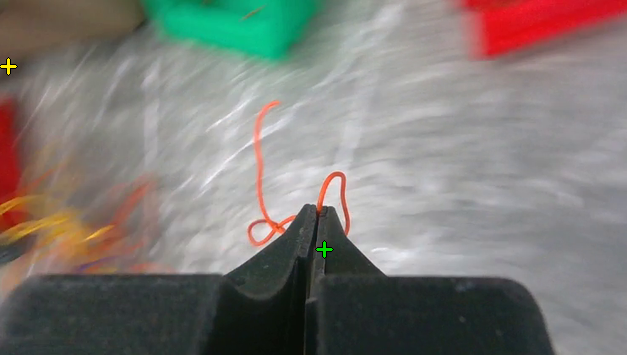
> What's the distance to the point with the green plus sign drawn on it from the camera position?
96 mm.
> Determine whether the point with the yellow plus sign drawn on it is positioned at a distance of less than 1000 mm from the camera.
Yes.
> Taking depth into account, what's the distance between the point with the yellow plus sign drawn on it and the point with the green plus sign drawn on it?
518 mm.
